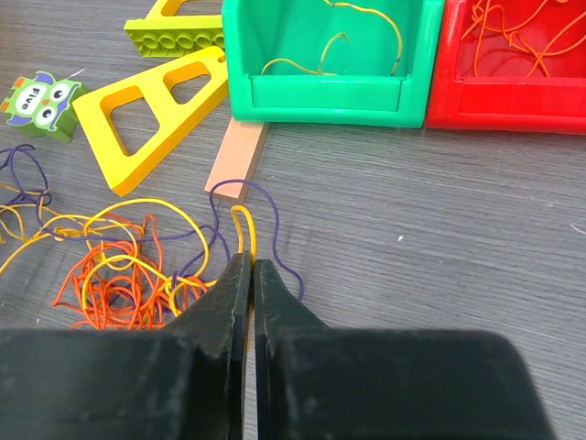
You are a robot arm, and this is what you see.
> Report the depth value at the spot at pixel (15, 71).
approximately 34.9 cm
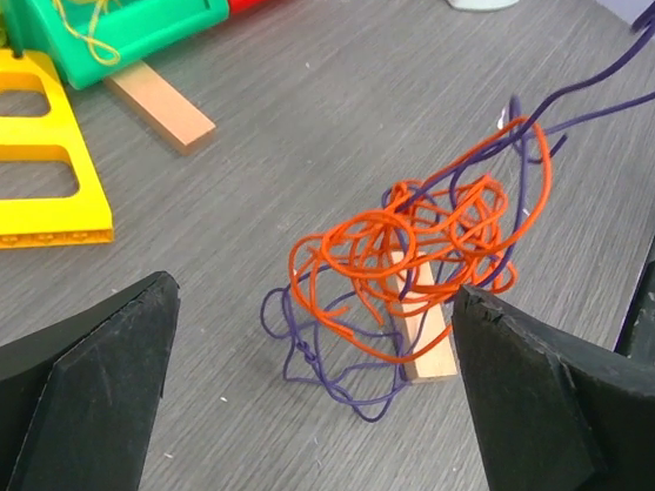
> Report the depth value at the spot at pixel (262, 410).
approximately 25.2 cm
